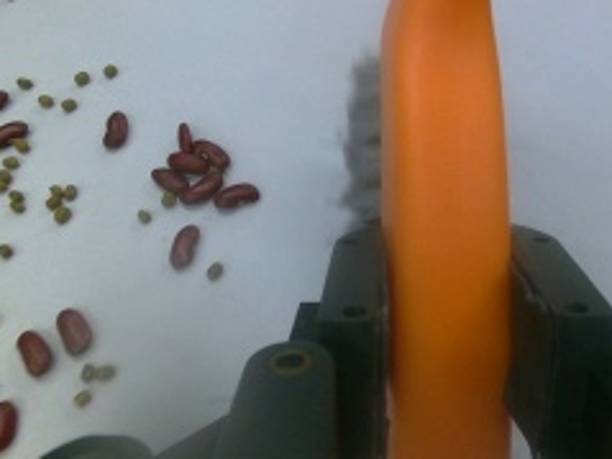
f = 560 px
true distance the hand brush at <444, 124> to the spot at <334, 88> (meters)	0.151
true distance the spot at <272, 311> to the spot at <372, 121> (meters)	0.087
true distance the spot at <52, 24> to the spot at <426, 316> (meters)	0.239
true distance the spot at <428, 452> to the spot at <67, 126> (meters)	0.198
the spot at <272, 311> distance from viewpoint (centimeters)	18.8
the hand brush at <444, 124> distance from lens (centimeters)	8.7
